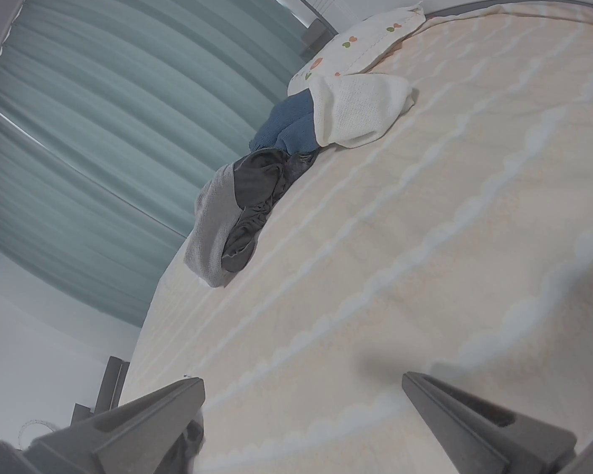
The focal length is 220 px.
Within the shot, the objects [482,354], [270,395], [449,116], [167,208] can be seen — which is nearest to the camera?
[482,354]

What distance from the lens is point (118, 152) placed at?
4.156 ft

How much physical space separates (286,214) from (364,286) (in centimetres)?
20.9

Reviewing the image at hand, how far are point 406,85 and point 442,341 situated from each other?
310mm

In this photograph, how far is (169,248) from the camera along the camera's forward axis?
5.800 feet

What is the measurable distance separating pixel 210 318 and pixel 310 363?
259 mm

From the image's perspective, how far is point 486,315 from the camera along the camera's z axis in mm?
86

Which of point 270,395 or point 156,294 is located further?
point 156,294

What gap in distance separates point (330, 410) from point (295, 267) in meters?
0.15

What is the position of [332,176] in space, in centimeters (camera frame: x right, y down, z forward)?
(5.0, -8.6, 30.2)

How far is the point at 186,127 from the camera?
4.290 ft

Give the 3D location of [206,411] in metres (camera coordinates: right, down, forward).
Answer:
(-0.118, 0.219, 0.212)

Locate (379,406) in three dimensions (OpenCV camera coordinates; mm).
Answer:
(49, 96, 97)

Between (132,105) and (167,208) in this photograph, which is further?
(167,208)

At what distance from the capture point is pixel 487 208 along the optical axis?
11.6 centimetres

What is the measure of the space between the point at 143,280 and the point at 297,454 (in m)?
2.38

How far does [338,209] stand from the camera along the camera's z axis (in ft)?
0.80

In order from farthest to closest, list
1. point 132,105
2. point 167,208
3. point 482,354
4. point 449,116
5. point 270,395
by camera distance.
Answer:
point 167,208 → point 132,105 → point 449,116 → point 270,395 → point 482,354

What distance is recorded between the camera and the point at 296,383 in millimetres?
149

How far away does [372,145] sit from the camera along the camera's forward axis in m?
0.27

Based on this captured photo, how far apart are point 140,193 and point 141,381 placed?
4.628ft

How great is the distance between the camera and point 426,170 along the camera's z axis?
177mm

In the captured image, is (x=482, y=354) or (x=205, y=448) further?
(x=205, y=448)
